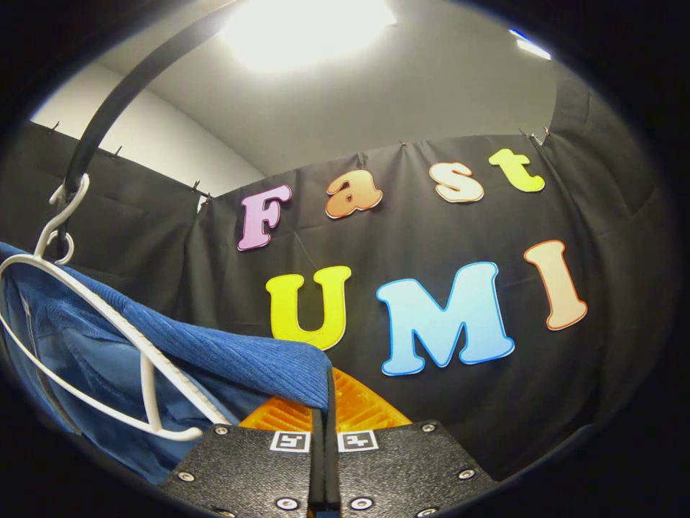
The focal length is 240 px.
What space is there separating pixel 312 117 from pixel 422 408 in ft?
8.479

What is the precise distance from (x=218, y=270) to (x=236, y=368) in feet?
3.201

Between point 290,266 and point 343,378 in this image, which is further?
point 290,266

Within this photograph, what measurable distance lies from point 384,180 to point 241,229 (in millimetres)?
693

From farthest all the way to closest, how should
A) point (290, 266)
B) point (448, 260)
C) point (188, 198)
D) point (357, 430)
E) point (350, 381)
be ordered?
point (188, 198)
point (290, 266)
point (448, 260)
point (350, 381)
point (357, 430)

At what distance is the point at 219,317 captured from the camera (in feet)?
2.654

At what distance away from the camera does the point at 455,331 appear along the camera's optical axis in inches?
20.52

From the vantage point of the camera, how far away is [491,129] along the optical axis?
1.928m

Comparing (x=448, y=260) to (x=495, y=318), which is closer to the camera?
(x=495, y=318)

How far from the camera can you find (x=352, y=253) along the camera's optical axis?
30.48 inches

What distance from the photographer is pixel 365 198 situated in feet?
2.757

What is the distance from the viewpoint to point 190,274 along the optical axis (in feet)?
3.007

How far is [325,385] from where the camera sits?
11.0 centimetres

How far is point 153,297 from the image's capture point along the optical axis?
76.2 centimetres

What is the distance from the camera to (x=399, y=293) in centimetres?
63.5

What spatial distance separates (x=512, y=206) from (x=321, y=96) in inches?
77.72

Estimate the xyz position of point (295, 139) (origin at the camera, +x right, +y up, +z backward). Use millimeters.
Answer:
(-519, 1529, -2213)

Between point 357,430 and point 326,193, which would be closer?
point 357,430

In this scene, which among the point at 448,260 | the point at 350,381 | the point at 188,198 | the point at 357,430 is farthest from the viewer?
the point at 188,198

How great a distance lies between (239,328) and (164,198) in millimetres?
979

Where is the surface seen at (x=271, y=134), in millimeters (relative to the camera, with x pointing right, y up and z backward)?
(-764, 1551, -2064)

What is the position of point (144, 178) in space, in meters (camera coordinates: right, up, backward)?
(-1.144, 0.548, -0.863)

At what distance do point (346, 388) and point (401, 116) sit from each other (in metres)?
2.637
